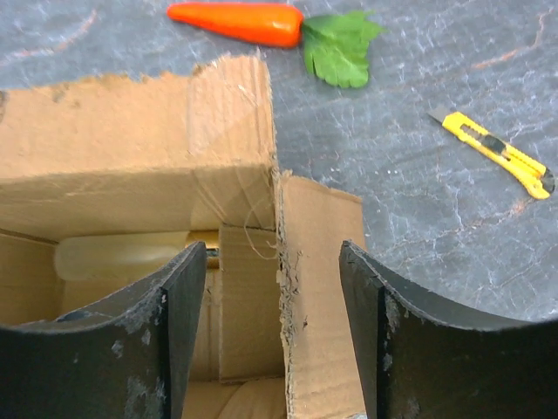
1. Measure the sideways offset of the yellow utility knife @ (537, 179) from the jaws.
27.0 centimeters right
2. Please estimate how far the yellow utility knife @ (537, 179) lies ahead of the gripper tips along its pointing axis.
around 15.9 centimeters
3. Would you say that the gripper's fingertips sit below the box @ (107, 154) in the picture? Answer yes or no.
yes
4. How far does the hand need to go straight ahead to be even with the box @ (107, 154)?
around 7.8 centimeters
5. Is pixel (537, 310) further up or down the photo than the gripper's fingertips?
down
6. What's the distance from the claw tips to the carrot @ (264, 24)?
around 32.6 centimeters
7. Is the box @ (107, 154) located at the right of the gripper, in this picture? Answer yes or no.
no
